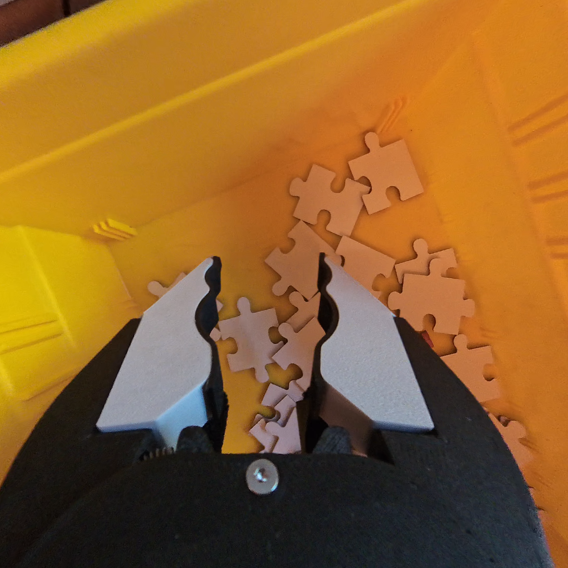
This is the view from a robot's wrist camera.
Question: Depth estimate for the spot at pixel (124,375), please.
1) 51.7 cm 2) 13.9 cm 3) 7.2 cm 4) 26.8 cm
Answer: 3

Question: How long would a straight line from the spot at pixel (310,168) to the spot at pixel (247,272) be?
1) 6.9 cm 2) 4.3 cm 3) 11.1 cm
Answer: 1

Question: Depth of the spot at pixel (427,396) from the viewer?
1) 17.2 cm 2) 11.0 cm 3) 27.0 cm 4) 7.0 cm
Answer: 4

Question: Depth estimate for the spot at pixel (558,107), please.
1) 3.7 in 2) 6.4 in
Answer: 1

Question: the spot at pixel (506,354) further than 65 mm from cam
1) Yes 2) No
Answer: 1

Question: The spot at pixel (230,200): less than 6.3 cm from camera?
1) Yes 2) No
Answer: 2

